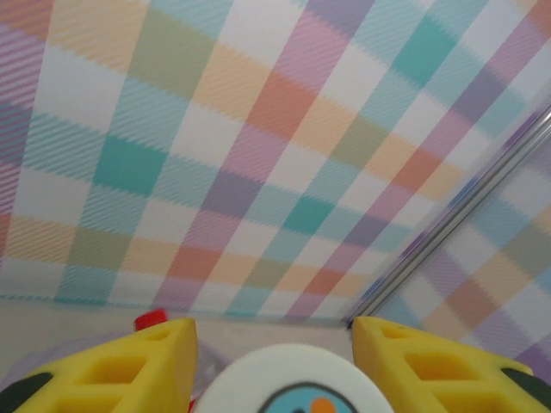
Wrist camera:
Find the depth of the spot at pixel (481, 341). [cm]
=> 73.5 centimetres
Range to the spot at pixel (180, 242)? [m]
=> 0.626 metres
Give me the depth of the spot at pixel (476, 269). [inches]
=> 30.6 inches
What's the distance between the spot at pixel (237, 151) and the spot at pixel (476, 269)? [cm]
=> 62.7 centimetres
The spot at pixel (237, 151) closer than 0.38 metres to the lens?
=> no
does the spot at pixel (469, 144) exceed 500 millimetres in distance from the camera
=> yes
